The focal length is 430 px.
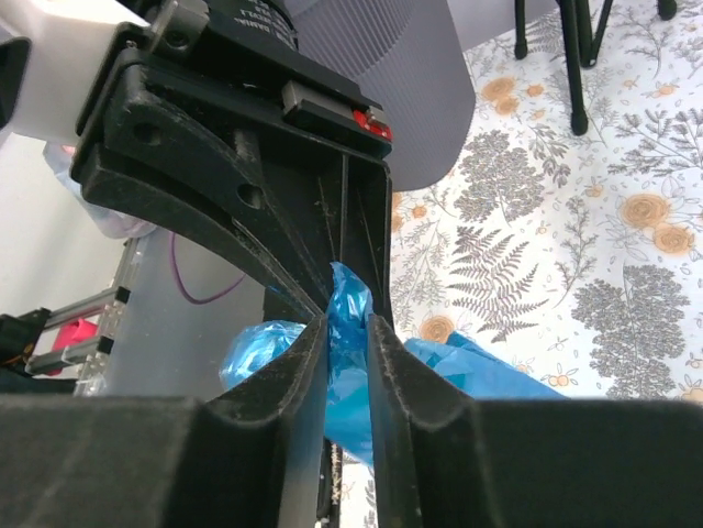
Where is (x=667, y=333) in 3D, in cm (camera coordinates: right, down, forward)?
(26.7, 5.5, 36.2)

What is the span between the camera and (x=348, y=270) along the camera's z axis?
6.00 inches

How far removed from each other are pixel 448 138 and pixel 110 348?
2.342 ft

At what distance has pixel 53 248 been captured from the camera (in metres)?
2.148

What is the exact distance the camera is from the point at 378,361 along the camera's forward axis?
0.107 m

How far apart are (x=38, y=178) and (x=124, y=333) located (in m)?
1.802

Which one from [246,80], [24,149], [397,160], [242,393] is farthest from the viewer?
[24,149]

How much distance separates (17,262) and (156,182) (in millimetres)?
2435

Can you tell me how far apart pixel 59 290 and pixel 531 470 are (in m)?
2.600

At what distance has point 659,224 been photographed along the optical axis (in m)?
0.405

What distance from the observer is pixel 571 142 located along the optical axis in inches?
19.64

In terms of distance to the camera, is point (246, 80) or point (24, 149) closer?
point (246, 80)

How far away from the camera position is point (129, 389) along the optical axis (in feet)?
2.369

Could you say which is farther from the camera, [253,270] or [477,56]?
[477,56]

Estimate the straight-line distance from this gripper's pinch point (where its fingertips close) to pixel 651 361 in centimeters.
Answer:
33.4

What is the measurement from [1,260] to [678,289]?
249.7 cm

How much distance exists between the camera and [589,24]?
49.0 centimetres

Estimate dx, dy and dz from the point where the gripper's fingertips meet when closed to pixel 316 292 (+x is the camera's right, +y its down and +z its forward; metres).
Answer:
(-0.011, -0.011, 0.002)

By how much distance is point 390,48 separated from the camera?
1.400ft

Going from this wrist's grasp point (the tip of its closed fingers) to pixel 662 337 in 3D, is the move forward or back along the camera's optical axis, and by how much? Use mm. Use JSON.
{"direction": "forward", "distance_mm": 213}

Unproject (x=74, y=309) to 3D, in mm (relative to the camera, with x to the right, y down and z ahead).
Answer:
(-605, 89, 931)

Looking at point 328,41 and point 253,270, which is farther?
point 328,41

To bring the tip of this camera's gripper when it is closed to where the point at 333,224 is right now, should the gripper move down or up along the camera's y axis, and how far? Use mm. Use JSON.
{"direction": "up", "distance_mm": 35}

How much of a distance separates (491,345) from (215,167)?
1.228 ft

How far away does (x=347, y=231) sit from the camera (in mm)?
170

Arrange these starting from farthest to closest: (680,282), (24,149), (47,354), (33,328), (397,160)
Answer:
(24,149), (33,328), (47,354), (397,160), (680,282)

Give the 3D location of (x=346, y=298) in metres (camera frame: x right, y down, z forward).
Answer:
(-0.002, 0.010, 0.147)
